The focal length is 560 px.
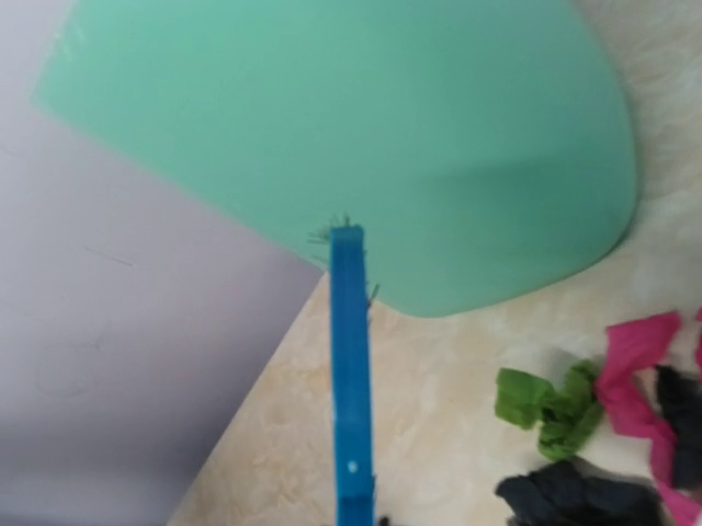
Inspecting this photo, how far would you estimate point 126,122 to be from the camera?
0.22 meters

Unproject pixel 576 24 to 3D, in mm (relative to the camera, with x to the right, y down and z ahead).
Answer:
(114, -118, 252)

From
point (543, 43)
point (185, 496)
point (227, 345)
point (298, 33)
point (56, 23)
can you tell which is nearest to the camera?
point (298, 33)

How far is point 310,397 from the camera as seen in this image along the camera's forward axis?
0.41 meters

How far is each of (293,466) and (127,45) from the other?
0.30 meters

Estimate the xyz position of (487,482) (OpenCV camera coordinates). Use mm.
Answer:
(70, 108, 259)

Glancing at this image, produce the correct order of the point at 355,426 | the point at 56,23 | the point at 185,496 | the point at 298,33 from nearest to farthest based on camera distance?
the point at 355,426 < the point at 298,33 < the point at 56,23 < the point at 185,496

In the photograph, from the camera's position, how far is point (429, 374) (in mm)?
332

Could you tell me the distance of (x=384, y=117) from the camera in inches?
8.22

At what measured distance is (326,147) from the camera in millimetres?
222

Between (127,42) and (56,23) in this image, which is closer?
(127,42)

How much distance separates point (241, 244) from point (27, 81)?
236 mm

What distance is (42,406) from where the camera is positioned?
468mm

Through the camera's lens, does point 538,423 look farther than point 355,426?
Yes

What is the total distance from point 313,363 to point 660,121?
301 mm

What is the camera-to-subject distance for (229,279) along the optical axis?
0.52 metres

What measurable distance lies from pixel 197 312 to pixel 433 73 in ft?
1.24

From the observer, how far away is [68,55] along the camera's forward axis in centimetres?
19.2

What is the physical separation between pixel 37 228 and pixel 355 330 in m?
0.41

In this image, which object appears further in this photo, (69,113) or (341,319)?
(69,113)

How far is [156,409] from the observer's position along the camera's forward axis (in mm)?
517

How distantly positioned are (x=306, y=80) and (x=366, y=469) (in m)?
0.14

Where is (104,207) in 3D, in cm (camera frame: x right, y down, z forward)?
(-20.7, -4.8, 45.8)
